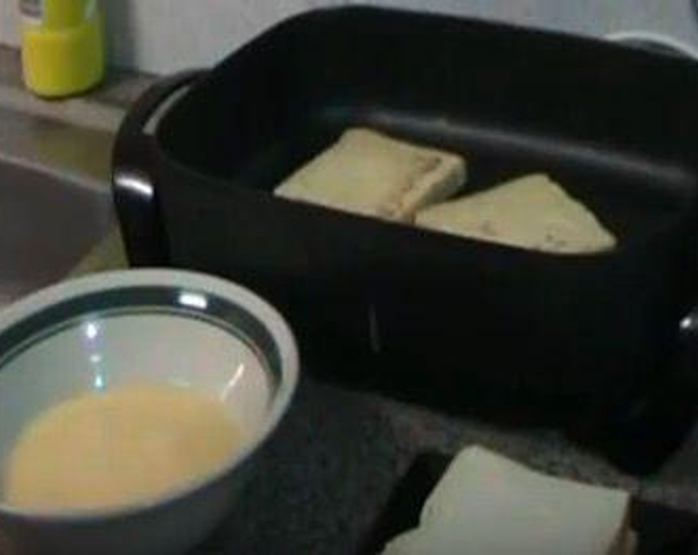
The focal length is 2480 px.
* **viewer distance to the spot at pixel <3, 100> (feet):** 6.5
* **viewer distance to the pan handle at <142, 174> (feet):** 5.3
* **lens-to-white bread slice at <522, 218> distance (feet):** 5.3
* **the spot at pixel <332, 24> depth (from camera) (feet):** 5.7
* **depth reading for the spot at pixel <664, 329> (feet):** 4.9
* **viewer distance to the spot at pixel <669, 231> (feet):** 4.8
